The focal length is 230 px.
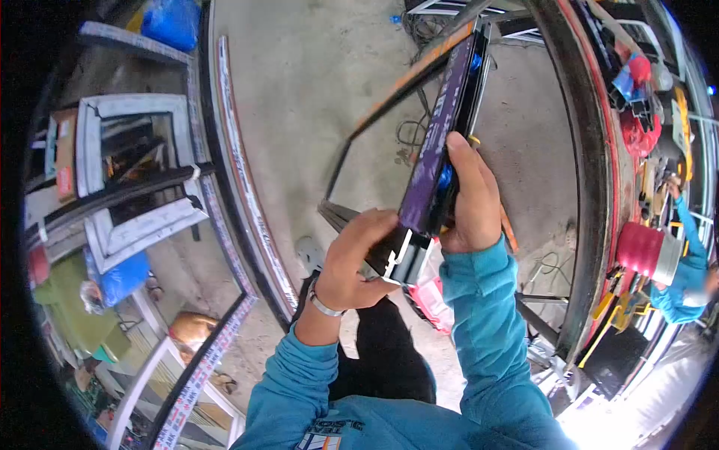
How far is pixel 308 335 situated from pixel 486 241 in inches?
9.22

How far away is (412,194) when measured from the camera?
221 mm

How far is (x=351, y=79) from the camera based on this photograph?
83.3 centimetres

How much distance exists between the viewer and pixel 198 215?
2.291ft

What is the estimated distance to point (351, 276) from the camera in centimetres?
23.4

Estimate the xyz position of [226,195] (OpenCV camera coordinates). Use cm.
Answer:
(-64.6, -10.7, 81.3)

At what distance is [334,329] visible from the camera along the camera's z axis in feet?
0.92

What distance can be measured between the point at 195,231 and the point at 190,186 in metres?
0.23

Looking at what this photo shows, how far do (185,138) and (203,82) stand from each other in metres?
0.31

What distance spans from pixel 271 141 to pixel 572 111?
100.1cm

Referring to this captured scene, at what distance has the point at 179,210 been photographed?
60.9 cm

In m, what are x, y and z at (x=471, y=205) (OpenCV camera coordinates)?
(0.078, -0.013, 0.188)

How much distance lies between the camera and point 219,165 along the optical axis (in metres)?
0.78

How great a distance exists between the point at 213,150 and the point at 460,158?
1.01 metres

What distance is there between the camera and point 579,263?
413mm

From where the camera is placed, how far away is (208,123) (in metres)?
0.73

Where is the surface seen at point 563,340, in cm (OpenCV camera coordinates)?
(59.5, 38.8, 49.5)
